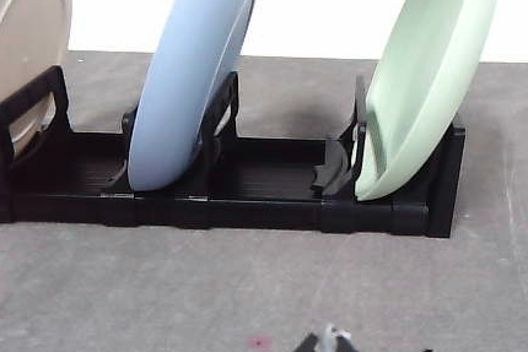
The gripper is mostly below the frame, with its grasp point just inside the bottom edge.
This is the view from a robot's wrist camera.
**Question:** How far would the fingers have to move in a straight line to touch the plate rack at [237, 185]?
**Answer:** about 31.4 cm

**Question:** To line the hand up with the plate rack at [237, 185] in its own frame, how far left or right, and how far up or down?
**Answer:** left: 7.2 cm; down: 4.5 cm

